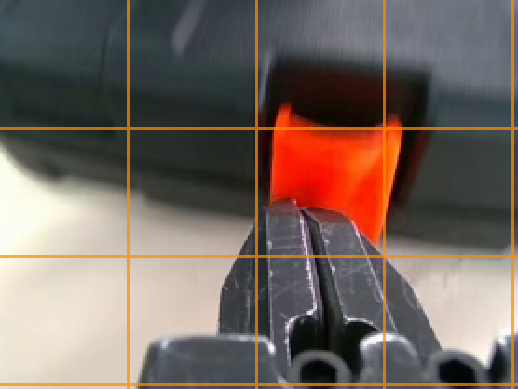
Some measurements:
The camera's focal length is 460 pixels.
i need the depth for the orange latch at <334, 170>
The camera is separated from the orange latch at <334, 170> by 99 millimeters.

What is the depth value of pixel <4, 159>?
Pixel <4, 159> sits 168 millimeters from the camera.

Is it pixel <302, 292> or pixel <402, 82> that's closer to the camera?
Of pixel <402, 82> and pixel <302, 292>, the one nearer the lens is pixel <302, 292>.

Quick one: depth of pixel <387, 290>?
From the look of it, pixel <387, 290> is 68 millimeters from the camera.

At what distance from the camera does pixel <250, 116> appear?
Looking through the camera, pixel <250, 116> is about 105 millimeters away.

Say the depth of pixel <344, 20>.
From where the picture was taken, pixel <344, 20> is about 112 millimeters away.

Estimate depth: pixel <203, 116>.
The z-distance from the camera to pixel <203, 116> is 108 millimeters.

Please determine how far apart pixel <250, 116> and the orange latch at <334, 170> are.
Pixel <250, 116> and the orange latch at <334, 170> are 23 millimeters apart.

